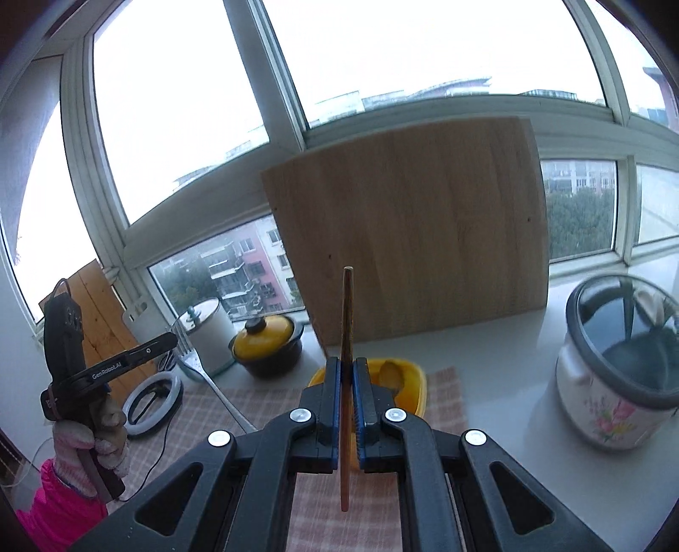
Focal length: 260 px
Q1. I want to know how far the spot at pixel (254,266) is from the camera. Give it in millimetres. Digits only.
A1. 704

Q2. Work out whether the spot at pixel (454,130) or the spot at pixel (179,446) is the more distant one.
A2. spot at pixel (179,446)

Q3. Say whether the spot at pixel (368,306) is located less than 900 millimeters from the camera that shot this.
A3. yes

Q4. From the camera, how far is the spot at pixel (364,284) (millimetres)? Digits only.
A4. 525

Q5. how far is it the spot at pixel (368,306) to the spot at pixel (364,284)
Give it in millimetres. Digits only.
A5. 50

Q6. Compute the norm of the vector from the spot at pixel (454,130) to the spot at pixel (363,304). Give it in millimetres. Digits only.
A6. 391

